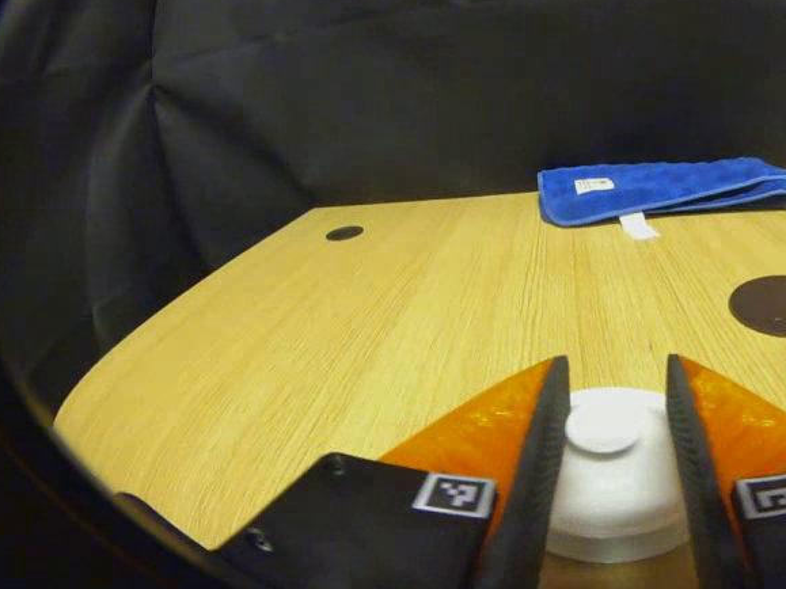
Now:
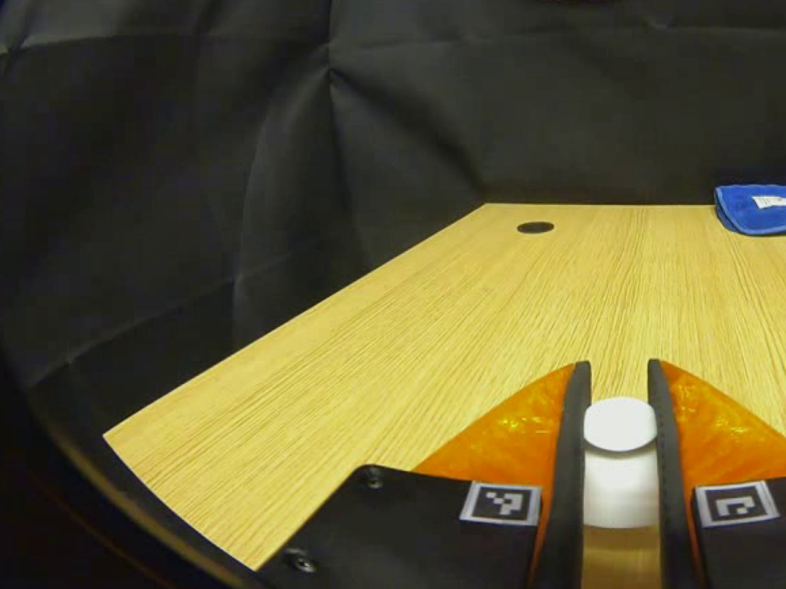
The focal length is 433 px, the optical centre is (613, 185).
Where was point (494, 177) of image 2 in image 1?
[315, 181]
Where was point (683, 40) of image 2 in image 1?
[482, 15]
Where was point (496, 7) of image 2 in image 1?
[302, 1]
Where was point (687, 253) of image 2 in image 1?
[487, 253]
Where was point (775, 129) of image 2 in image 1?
[594, 105]
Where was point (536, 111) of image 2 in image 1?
[341, 108]
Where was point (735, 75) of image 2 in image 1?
[542, 49]
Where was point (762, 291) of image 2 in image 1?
[551, 299]
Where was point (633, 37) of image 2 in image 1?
[429, 17]
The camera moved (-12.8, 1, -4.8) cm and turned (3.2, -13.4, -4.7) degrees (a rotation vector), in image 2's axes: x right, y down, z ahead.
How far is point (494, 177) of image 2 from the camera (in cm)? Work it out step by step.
Match in image 1: (315, 181)
Lens distortion: too large to triangulate
Depth ≈ 70.9 cm
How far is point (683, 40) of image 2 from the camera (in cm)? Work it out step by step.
Match in image 1: (482, 15)
Lens distortion: too large to triangulate
Depth ≈ 59.0 cm
